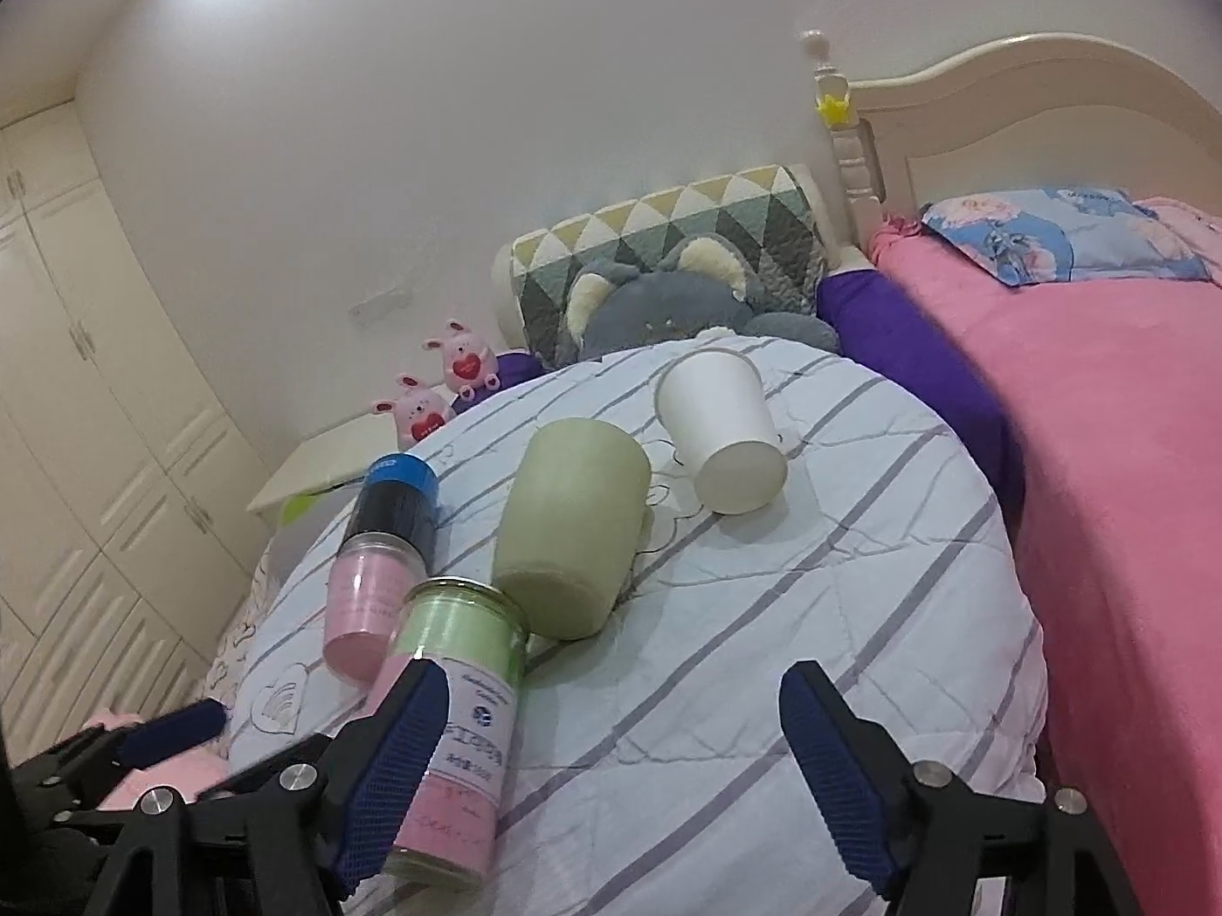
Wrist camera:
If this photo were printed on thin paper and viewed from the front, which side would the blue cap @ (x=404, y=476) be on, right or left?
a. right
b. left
b.

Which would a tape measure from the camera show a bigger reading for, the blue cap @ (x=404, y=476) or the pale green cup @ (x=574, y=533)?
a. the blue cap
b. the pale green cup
a.

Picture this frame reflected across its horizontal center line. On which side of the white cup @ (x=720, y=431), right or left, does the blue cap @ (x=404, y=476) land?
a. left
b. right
a.

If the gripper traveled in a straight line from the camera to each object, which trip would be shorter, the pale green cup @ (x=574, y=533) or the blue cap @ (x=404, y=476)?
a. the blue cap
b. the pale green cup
b.

